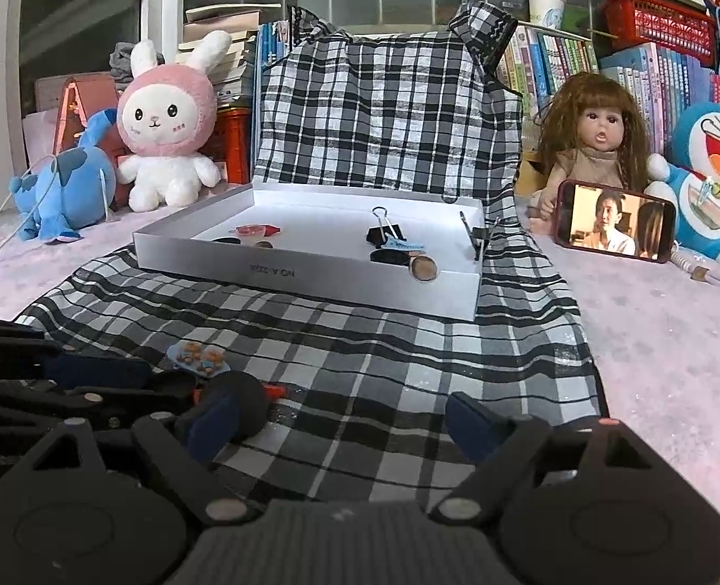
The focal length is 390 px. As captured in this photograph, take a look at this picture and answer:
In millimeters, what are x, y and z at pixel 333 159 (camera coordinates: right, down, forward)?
(-38, -199, 574)

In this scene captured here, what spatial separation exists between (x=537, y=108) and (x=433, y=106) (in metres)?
0.197

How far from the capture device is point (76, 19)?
55.8cm

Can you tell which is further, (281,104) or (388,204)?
(281,104)

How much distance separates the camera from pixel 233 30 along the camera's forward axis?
584mm

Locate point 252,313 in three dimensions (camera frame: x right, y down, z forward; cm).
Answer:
(-7.4, 1.4, 27.0)

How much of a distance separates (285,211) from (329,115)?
0.590ft

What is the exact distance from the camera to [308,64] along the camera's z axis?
55.4cm

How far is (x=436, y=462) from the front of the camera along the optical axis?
0.538ft

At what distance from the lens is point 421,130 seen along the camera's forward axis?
21.55 inches

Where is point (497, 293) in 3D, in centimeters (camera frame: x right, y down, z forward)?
(10.9, 0.1, 30.7)

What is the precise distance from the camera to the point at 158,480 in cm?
6.3

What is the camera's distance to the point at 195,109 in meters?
0.517

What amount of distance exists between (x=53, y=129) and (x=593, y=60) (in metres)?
1.016

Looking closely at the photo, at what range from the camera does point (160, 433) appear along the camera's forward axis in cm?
7.5

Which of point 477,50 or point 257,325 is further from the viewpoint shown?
point 477,50

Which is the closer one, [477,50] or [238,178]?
[477,50]

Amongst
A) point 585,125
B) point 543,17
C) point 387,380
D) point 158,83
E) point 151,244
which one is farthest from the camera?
point 543,17

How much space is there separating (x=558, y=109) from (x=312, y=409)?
488mm

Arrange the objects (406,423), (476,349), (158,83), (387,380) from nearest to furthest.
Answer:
(406,423)
(387,380)
(476,349)
(158,83)

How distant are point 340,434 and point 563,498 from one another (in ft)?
0.438

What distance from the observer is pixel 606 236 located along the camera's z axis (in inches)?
16.42

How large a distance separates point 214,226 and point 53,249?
9.10 inches
